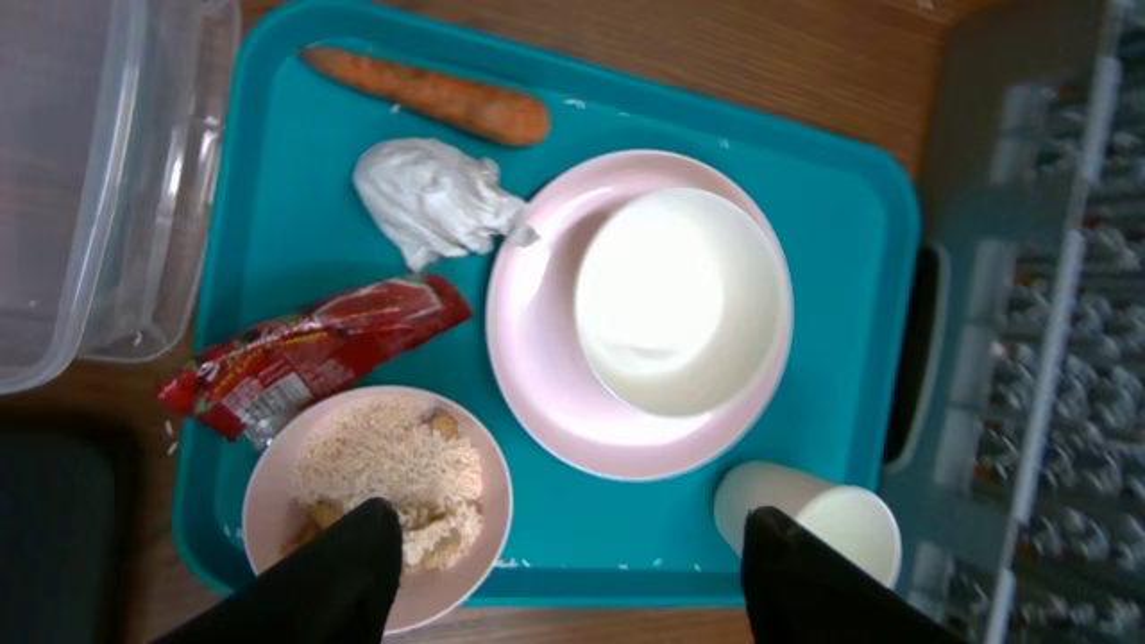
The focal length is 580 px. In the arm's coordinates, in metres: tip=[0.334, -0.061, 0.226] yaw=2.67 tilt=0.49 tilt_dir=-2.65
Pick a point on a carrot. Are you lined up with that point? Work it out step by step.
Carrot: at (430, 95)
Spot straight below the gripper: (447, 363)
Error right in the picture ≈ -0.009 m
Error up in the picture ≈ 0.137 m
Picture right, in the arm's axes = (cos(yaw), sin(yaw)) = (cos(2.67), sin(2.67)) = (-0.891, 0.454)
Picture up, in the arm's axes = (-sin(yaw), cos(yaw)) = (-0.454, -0.891)
Move = error right × picture right + error up × picture up = -0.009 × (-0.891, 0.454) + 0.137 × (-0.454, -0.891) = (-0.054, -0.126) m
New position = tip + move = (0.334, -0.061) + (-0.054, -0.126) = (0.280, -0.187) m
Distance to move = √((-0.054)² + (-0.126)²) = 0.137 m
Lined up (within 0.02 m)? 0.137 ≥ 0.02, so no
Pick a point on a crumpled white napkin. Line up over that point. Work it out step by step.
Crumpled white napkin: at (439, 194)
Spot straight below the gripper: (447, 363)
Error right in the picture ≈ -0.007 m
Error up in the picture ≈ 0.084 m
Picture right, in the arm's axes = (cos(yaw), sin(yaw)) = (cos(2.67), sin(2.67)) = (-0.891, 0.454)
Picture up, in the arm's axes = (-sin(yaw), cos(yaw)) = (-0.454, -0.891)
Move = error right × picture right + error up × picture up = -0.007 × (-0.891, 0.454) + 0.084 × (-0.454, -0.891) = (-0.032, -0.078) m
New position = tip + move = (0.334, -0.061) + (-0.032, -0.078) = (0.302, -0.139) m
Distance to move = √((-0.032)² + (-0.078)²) = 0.084 m
Lined up before moving (within 0.02 m)? 0.084 ≥ 0.02, so no
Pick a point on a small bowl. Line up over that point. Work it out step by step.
Small bowl: at (680, 306)
Spot straight below the gripper: (447, 363)
Error right in the picture ≈ 0.136 m
Error up in the picture ≈ 0.031 m
Picture right, in the arm's axes = (cos(yaw), sin(yaw)) = (cos(2.67), sin(2.67)) = (-0.891, 0.454)
Picture up, in the arm's axes = (-sin(yaw), cos(yaw)) = (-0.454, -0.891)
Move = error right × picture right + error up × picture up = 0.136 × (-0.891, 0.454) + 0.031 × (-0.454, -0.891) = (-0.135, 0.034) m
New position = tip + move = (0.334, -0.061) + (-0.135, 0.034) = (0.199, -0.027) m
Distance to move = √((-0.135)² + 0.034²) = 0.139 m
Lined up before moving (within 0.02 m)? 0.139 ≥ 0.02, so no
